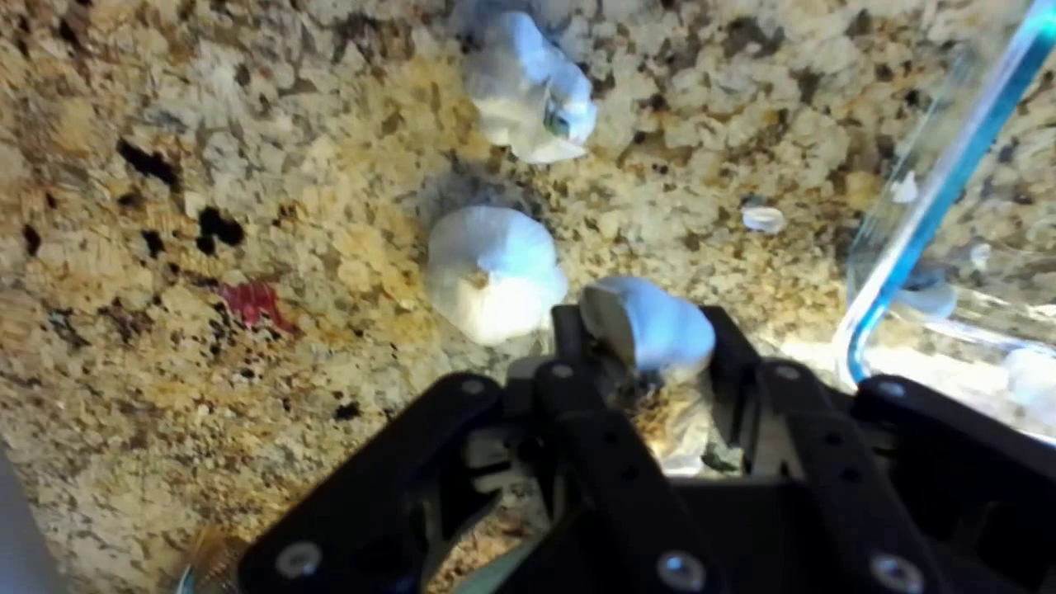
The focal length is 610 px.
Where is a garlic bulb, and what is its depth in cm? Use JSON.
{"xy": [497, 283], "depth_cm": 23.8}
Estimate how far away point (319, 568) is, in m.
0.078
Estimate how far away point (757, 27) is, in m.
0.227
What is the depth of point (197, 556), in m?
0.401
